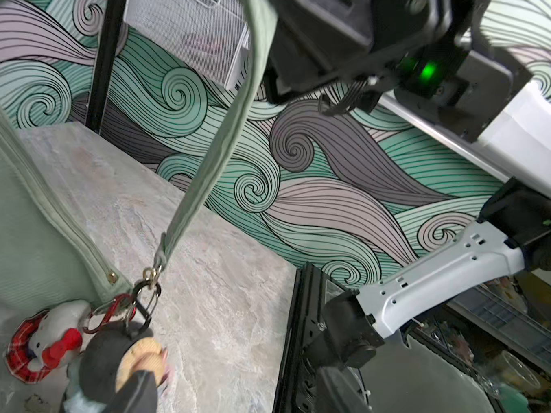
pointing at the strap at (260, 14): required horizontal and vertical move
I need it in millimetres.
Right by 10 mm / up by 110 mm.
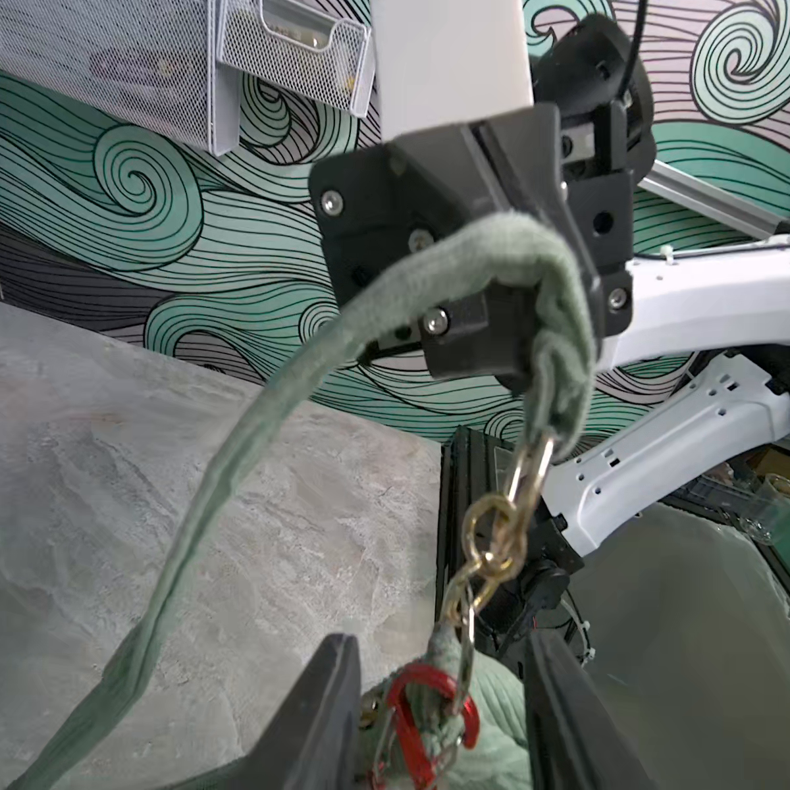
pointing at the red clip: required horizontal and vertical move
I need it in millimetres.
Left by 5 mm / down by 21 mm.
